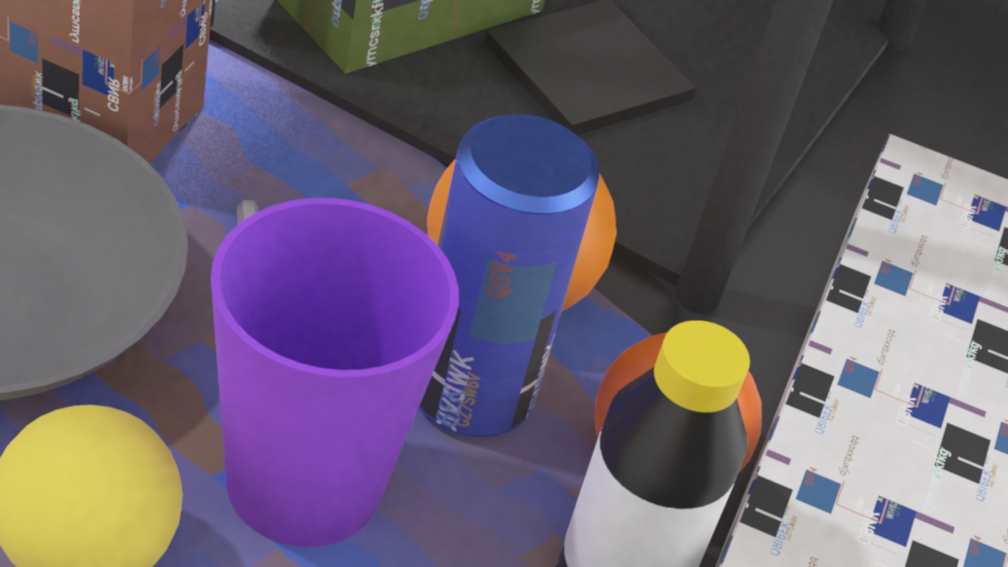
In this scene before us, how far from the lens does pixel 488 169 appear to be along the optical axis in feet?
2.163

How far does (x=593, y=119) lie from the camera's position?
880 millimetres

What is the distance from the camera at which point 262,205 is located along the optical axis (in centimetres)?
81.9

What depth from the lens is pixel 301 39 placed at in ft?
2.940

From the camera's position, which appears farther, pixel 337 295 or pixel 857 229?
pixel 857 229

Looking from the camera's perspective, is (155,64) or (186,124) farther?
(186,124)

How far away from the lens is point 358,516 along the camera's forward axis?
690 millimetres

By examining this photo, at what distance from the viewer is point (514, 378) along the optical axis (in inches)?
28.35

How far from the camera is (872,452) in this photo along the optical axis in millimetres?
708

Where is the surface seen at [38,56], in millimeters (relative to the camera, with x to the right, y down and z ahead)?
(-198, -97, 781)

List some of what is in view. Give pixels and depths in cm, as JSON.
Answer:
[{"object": "can", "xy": [507, 267], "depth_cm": 67.3}, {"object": "cup", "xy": [329, 316], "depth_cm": 69.6}]

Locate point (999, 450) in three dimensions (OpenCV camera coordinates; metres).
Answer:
(0.195, 0.066, 0.720)

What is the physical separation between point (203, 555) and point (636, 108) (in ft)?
1.094

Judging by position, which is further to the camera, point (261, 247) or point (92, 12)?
point (92, 12)

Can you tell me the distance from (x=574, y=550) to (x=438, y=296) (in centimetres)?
11.0

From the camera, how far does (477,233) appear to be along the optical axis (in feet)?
2.191

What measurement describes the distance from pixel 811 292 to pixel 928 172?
76 mm

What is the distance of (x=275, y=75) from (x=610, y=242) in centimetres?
20.8
